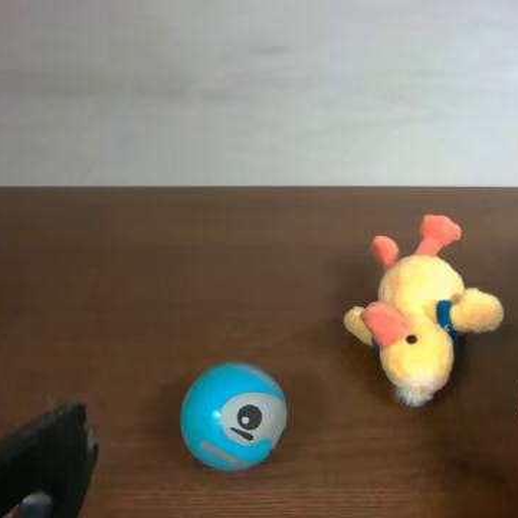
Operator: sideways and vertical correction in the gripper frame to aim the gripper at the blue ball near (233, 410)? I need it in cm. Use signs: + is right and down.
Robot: (-4.4, 10.3)
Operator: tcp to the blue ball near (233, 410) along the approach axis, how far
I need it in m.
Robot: 0.111
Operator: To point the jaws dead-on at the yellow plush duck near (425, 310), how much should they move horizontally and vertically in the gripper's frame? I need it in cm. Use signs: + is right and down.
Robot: (7.4, 10.3)
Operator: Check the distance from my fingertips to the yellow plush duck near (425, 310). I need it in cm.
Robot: 24.3
